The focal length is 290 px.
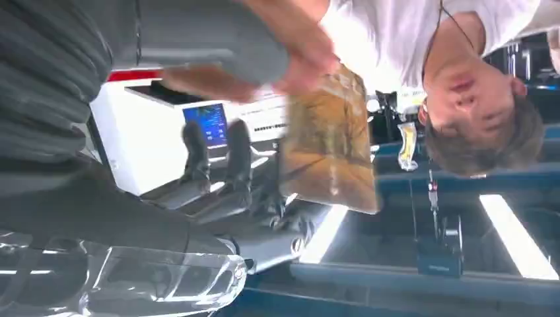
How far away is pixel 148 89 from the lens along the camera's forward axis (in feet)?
4.152

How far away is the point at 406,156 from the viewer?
176.1 cm

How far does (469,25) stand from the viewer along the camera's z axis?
0.581 m

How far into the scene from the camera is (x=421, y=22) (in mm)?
587

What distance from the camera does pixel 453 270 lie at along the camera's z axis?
172.5cm

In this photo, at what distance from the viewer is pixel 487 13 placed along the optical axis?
1.913 ft

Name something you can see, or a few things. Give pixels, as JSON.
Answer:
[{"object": "card", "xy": [329, 140]}]

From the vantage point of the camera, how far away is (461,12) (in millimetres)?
586
